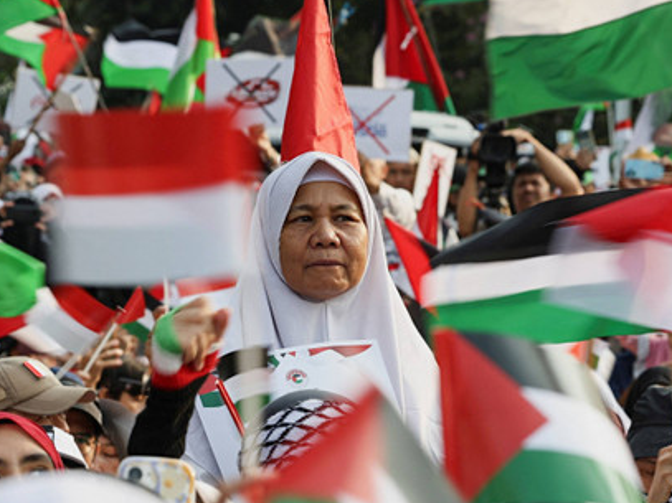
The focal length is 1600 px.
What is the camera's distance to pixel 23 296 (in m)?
4.73

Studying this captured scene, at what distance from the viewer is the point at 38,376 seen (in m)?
4.58

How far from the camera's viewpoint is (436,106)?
36.5ft

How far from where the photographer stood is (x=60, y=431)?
434 cm

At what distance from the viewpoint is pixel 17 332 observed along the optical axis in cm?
592

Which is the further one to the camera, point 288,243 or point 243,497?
point 288,243

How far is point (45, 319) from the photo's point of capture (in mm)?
5473

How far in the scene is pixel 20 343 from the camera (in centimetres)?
649

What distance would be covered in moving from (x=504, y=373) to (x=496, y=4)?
4326 mm

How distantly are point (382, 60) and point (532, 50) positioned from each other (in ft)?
15.6

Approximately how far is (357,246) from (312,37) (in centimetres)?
131

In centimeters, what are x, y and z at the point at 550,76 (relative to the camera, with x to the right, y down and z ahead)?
(87, -71, 657)

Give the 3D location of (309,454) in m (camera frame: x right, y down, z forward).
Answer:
(-0.03, 0.25, 1.94)

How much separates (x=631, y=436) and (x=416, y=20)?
594 cm

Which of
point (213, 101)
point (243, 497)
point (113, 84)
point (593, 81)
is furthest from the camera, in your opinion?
point (113, 84)

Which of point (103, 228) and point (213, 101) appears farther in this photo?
point (213, 101)

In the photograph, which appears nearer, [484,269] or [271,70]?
[484,269]

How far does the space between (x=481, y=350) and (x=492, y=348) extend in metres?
0.02

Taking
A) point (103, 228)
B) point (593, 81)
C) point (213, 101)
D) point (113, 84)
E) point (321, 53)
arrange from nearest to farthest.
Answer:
point (103, 228), point (321, 53), point (593, 81), point (213, 101), point (113, 84)

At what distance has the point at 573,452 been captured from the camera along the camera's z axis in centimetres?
247

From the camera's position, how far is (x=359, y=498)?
188cm

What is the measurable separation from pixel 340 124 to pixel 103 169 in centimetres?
191

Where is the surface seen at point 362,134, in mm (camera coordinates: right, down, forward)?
(146, -647, 8870)
